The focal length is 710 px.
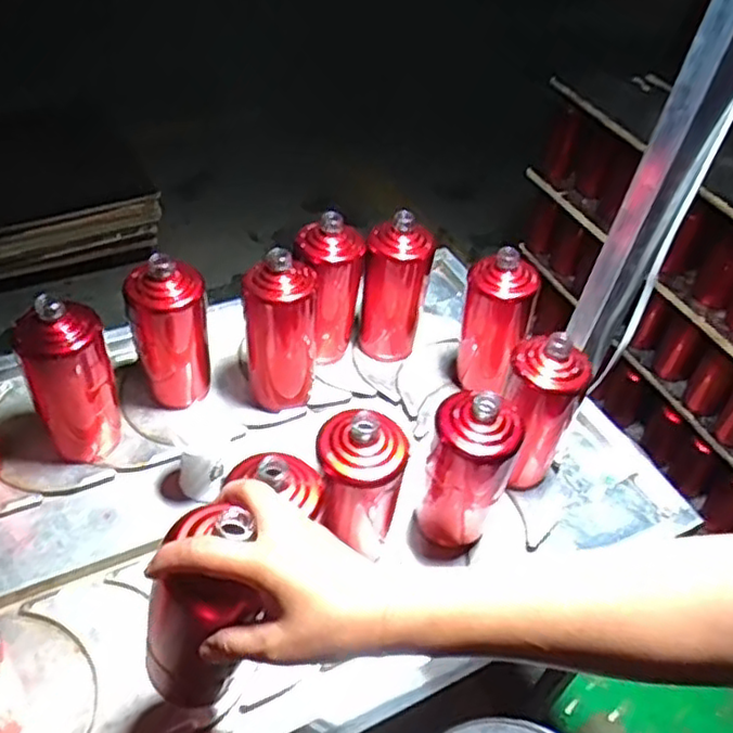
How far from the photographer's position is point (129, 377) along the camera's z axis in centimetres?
88.9

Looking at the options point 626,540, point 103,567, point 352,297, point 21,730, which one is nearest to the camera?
point 21,730

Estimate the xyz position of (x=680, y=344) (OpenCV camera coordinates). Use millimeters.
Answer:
(663, -47, 1510)

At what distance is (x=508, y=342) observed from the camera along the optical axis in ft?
3.015

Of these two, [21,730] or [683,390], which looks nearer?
[21,730]

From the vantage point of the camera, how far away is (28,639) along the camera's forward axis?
25.82 inches

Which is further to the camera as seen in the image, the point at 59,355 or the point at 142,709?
the point at 59,355

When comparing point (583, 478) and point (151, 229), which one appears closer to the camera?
point (583, 478)

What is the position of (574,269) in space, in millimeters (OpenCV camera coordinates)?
(591, -276, 2036)

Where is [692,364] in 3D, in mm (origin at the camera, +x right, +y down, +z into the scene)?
(697, -3, 1529)

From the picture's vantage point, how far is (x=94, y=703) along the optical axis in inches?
24.42

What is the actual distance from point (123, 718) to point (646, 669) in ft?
1.484

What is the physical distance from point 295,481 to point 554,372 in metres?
0.288

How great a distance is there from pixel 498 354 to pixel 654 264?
0.801 ft

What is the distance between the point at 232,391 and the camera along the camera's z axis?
909 millimetres

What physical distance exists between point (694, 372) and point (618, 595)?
0.916 metres

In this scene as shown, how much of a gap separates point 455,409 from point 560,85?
1.242m

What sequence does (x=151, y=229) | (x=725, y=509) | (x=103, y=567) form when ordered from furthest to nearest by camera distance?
(x=151, y=229) → (x=725, y=509) → (x=103, y=567)

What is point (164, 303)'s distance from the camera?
2.503 ft

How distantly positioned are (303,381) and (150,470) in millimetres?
213

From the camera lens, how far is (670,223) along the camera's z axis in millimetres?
860

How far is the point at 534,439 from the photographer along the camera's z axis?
88.1cm

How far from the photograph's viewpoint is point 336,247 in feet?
2.767
